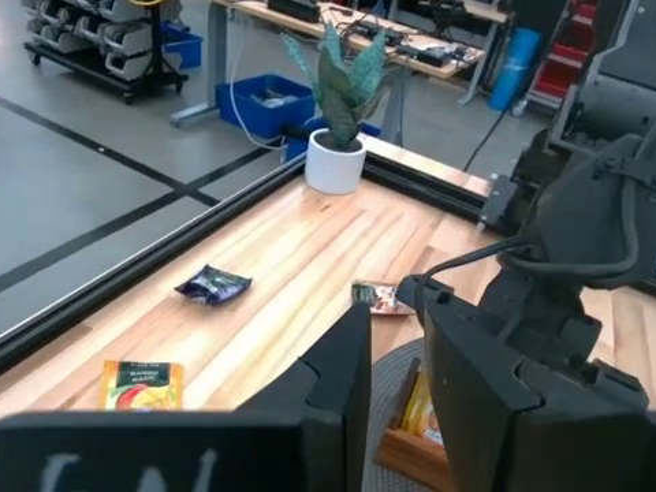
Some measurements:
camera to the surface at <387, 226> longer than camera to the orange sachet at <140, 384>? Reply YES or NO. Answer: YES
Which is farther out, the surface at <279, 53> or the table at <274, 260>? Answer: The surface at <279, 53>
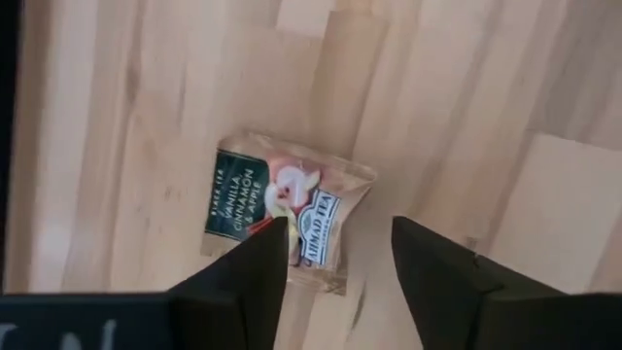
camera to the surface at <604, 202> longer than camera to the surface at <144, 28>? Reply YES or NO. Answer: NO
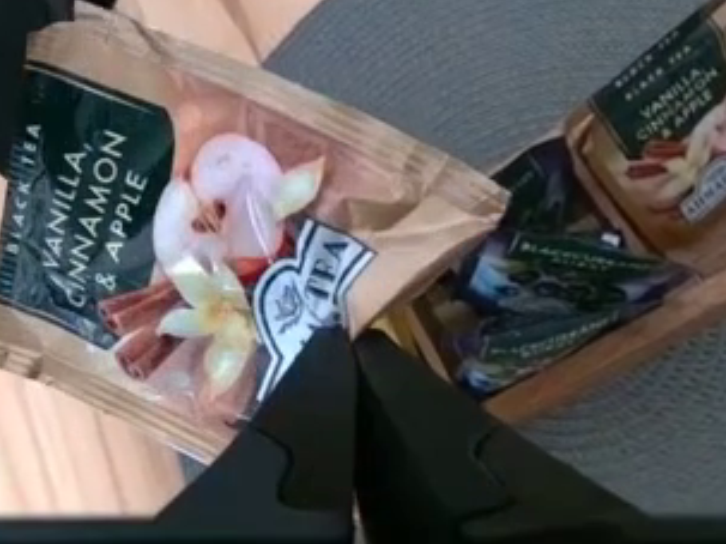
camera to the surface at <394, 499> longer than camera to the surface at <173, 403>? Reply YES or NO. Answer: NO
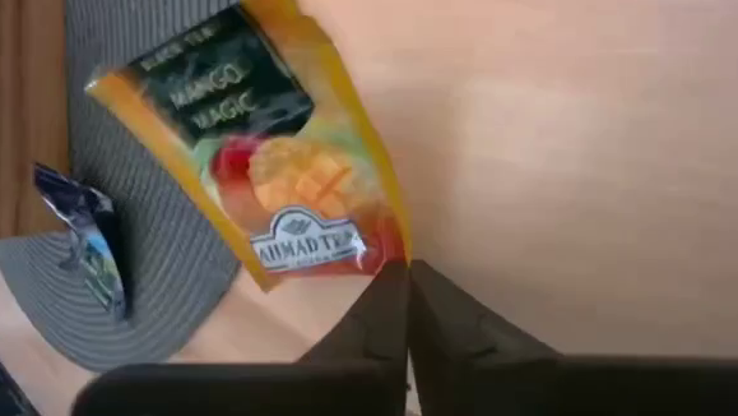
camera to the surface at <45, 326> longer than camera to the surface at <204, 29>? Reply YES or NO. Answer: YES
